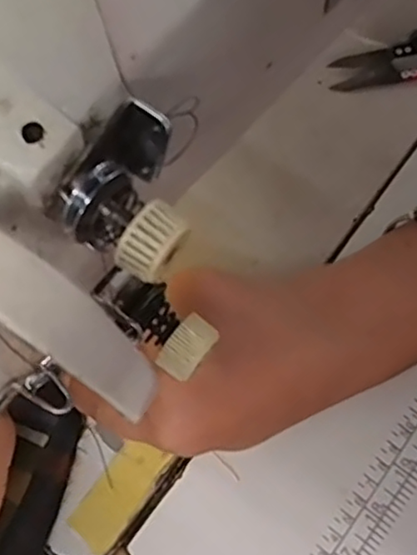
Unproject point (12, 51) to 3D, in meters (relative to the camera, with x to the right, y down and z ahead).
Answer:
(-0.037, -0.043, 0.116)

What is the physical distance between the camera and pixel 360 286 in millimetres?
274

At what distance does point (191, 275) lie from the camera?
258 millimetres

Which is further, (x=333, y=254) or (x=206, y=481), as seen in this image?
(x=333, y=254)

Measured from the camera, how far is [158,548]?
303 mm

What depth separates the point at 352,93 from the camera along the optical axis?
366mm

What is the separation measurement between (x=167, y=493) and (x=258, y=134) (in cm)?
19.9

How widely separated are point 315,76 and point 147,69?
262 millimetres

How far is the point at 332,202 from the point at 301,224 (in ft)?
0.073

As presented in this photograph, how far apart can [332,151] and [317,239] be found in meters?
0.054

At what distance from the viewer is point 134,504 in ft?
1.001

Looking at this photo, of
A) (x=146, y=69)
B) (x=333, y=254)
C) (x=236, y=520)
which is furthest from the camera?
(x=333, y=254)

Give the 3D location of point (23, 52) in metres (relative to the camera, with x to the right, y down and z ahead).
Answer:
(-0.035, -0.043, 0.116)

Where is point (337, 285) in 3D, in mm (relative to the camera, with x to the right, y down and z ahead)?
(55, 3, 276)

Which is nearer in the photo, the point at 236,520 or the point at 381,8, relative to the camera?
the point at 236,520

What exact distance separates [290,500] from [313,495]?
0.036 feet

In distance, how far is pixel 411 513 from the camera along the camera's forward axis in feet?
1.015

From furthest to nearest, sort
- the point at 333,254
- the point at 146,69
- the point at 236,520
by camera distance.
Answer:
1. the point at 333,254
2. the point at 236,520
3. the point at 146,69

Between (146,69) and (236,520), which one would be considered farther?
(236,520)

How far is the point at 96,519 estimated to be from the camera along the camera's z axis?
0.302m

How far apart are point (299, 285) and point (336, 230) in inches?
3.05

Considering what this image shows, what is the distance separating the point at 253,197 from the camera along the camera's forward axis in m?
0.352

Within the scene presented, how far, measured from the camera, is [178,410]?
0.813ft
